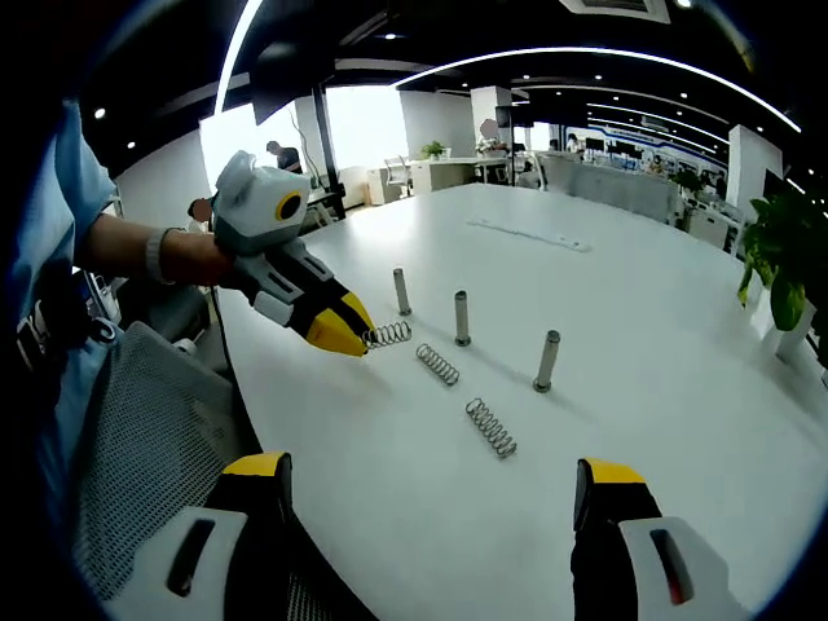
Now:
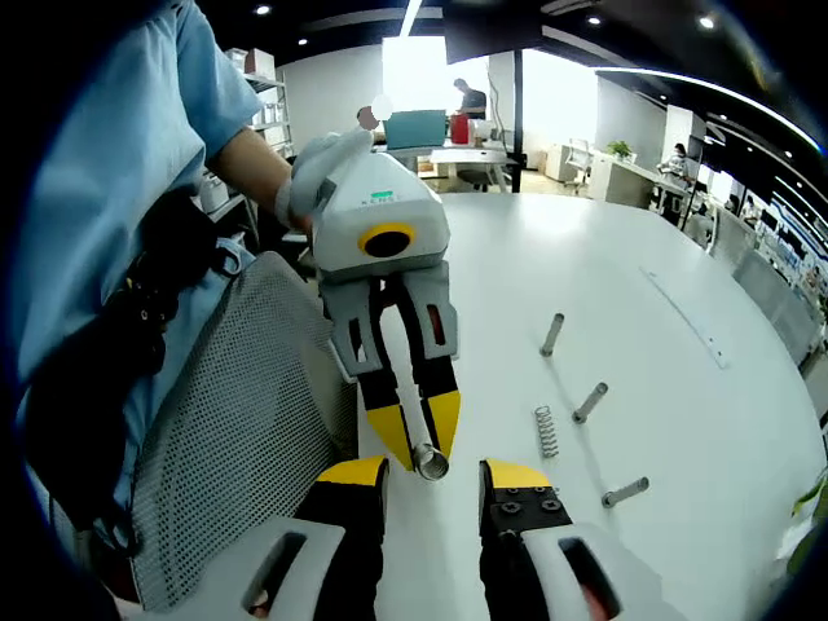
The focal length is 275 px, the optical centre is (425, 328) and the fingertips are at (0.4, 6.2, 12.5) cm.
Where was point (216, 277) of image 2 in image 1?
[96, 344]
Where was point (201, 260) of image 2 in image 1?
[80, 327]
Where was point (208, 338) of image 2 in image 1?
[102, 401]
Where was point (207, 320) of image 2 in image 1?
[95, 380]
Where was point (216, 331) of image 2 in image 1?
[107, 395]
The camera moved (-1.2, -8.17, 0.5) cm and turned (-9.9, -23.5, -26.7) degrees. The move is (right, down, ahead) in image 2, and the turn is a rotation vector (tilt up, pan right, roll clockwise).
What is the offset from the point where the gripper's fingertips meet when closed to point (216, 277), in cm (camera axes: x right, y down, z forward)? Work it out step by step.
In image 1: (96, 344)
Lens distortion: too large to triangulate
Depth by eye ≈ 18.0 cm
Right of the camera ≈ -17.6 cm
Down from the camera ≈ -4.3 cm
Offset = (right, down, depth) - fingertips = (-17.6, -4.3, 18.0) - (0.4, 6.2, 12.5) = (-18.0, -10.5, 5.5) cm
If I closed now, would that point be between the fingertips? no
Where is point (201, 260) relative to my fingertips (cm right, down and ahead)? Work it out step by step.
In image 1: (80, 327)
Lens distortion: too large to triangulate
Depth by eye ≈ 16.7 cm
Right of the camera ≈ -18.6 cm
Down from the camera ≈ -5.7 cm
Offset = (right, down, depth) - fingertips = (-18.6, -5.7, 16.7) - (0.4, 6.2, 12.5) = (-19.0, -11.9, 4.2) cm
If I closed now, would that point be between the fingertips? no
